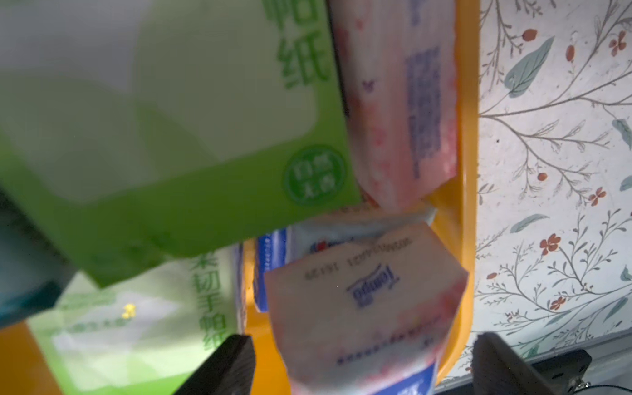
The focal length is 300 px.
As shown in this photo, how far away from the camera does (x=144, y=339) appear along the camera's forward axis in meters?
0.099

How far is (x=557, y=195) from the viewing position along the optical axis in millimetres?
189

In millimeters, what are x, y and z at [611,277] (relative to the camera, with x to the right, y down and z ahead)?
(271, 69, 249)

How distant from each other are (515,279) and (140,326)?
9.54 inches

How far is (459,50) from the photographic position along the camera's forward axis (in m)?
0.062

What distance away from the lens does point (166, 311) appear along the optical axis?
96mm

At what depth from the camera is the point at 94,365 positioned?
10.0 cm

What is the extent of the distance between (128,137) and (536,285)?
28.9cm

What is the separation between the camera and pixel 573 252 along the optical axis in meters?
0.221

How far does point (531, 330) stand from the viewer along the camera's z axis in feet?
0.859

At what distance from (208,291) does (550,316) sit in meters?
0.303

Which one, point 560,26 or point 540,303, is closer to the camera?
point 560,26

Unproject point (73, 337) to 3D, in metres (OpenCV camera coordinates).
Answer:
(-0.063, 0.034, 0.094)

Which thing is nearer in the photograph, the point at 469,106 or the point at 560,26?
the point at 469,106

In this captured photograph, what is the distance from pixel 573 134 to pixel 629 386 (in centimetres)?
44.8

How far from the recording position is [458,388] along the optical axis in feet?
0.906

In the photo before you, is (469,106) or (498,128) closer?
(469,106)

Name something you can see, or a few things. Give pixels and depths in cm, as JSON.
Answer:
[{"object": "pink packet", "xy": [365, 304], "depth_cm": 7.7}]
